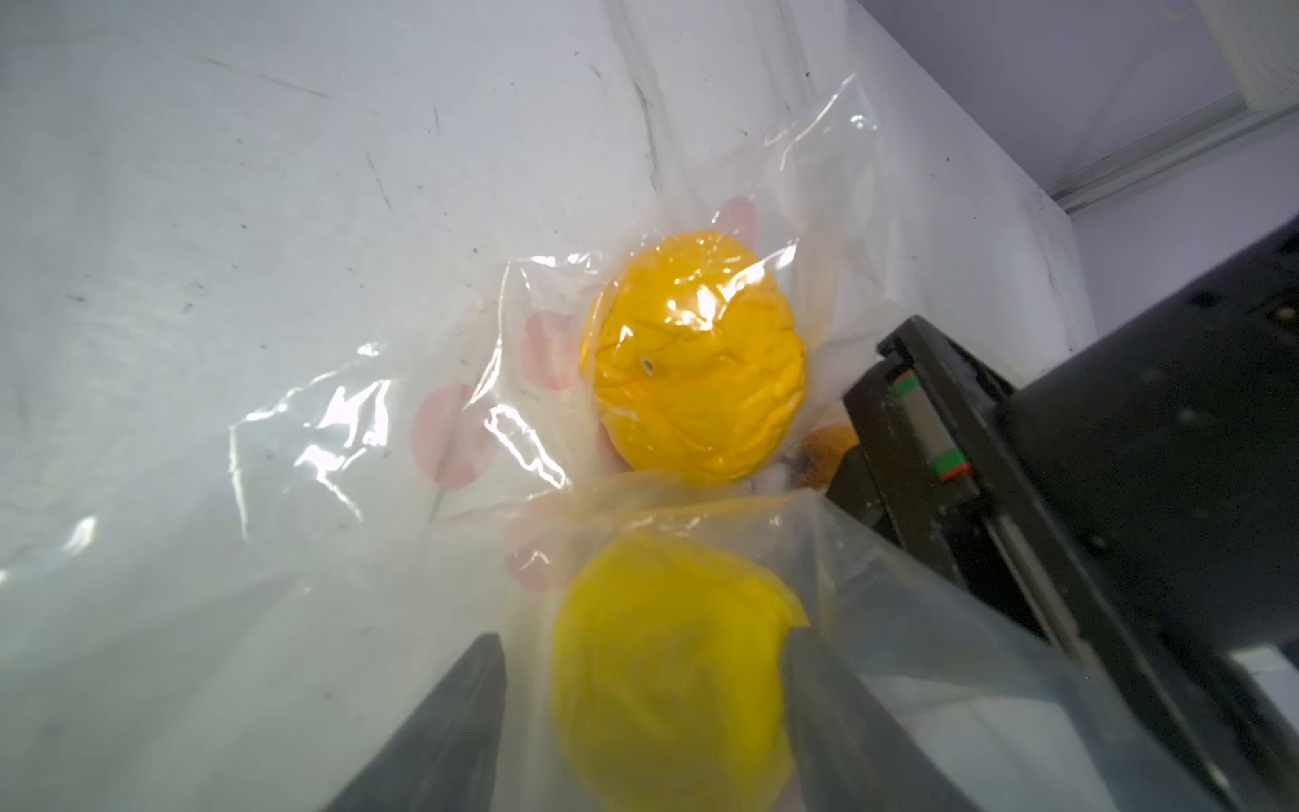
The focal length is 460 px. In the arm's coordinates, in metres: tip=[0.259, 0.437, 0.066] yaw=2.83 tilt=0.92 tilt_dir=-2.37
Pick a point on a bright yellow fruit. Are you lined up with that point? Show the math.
Bright yellow fruit: pixel (697, 365)
Spot straight below the gripper: (557, 626)
Offset right in the picture ≈ 0.020 m
Offset up in the picture ≈ 0.066 m
Picture right, in the arm's axes = (cos(yaw), sin(yaw)) = (cos(2.83), sin(2.83)) = (-0.952, 0.307)
Picture up, in the arm's axes = (-sin(yaw), cos(yaw)) = (-0.307, -0.952)
Move = offset right * picture right + offset up * picture up = 0.020 * (-0.952, 0.307) + 0.066 * (-0.307, -0.952) = (-0.039, -0.057) m
Goal = tip + move = (0.259, 0.437) + (-0.039, -0.057) = (0.220, 0.380) m
Length of the move = sqrt((-0.039)^2 + (-0.057)^2) = 0.069 m
Lined up (within 0.02 m)? 0.069 >= 0.02, so no
